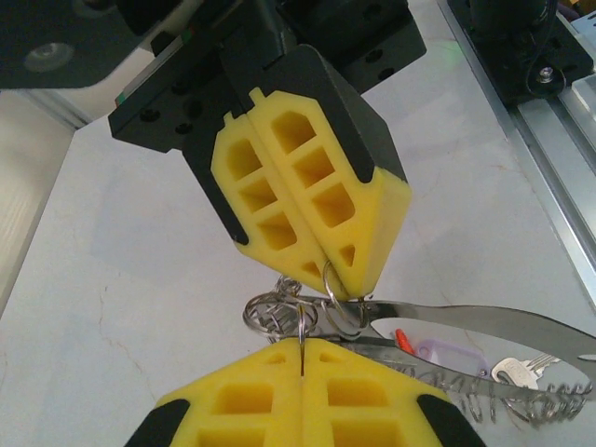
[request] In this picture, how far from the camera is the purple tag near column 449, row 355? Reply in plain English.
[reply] Approximately 0.252 m.
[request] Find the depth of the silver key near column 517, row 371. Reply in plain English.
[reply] Approximately 0.231 m.
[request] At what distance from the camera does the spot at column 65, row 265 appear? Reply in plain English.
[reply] Close to 0.530 m.
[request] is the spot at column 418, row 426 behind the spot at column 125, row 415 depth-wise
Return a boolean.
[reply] false
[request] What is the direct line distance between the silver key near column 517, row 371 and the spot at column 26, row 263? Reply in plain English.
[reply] About 0.682 m, straight-line.
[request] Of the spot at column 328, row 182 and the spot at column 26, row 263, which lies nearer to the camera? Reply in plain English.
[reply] The spot at column 328, row 182 is nearer.
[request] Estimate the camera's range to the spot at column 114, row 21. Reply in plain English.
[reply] The spot at column 114, row 21 sits about 0.070 m away.
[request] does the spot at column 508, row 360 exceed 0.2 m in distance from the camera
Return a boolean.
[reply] true
